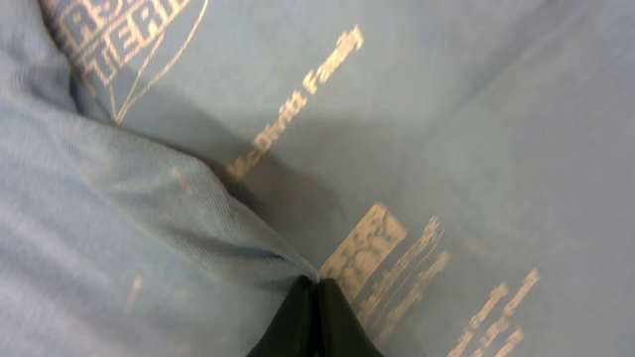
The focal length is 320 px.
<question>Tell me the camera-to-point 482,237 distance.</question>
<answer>0.134 m</answer>
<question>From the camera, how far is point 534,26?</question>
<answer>0.138 m</answer>
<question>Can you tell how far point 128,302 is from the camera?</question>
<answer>0.119 m</answer>
